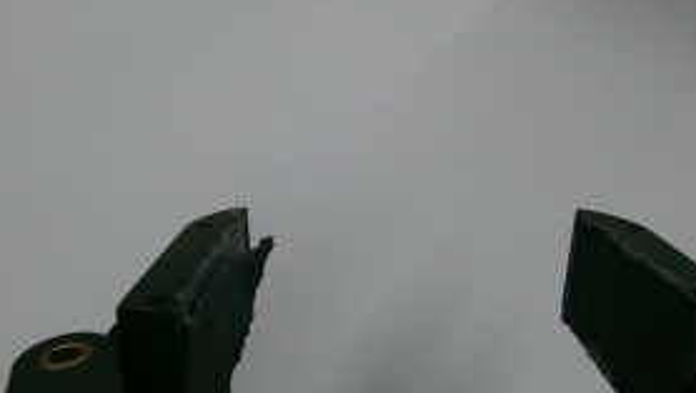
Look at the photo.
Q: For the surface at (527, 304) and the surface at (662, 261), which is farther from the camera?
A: The more distant is the surface at (527, 304).
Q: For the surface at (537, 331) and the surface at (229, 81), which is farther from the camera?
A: The more distant is the surface at (229, 81).
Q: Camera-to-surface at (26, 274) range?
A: It's 18.9 cm away.
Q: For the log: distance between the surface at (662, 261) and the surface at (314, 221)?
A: Approximately 14.4 cm.
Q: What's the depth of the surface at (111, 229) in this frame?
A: The depth is 20.2 cm.
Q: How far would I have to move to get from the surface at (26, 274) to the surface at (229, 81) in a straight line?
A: approx 11.9 cm
